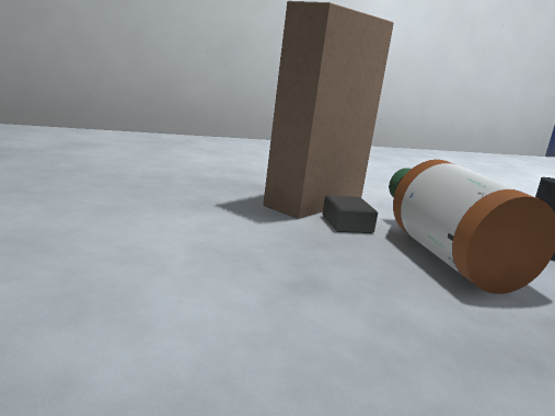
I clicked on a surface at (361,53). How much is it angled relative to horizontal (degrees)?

About 90 degrees

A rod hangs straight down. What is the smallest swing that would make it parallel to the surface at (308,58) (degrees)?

About 0 degrees

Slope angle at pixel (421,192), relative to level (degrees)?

About 64 degrees

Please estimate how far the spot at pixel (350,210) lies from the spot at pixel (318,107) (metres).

About 0.08 m

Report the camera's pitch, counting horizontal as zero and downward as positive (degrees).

About 18 degrees

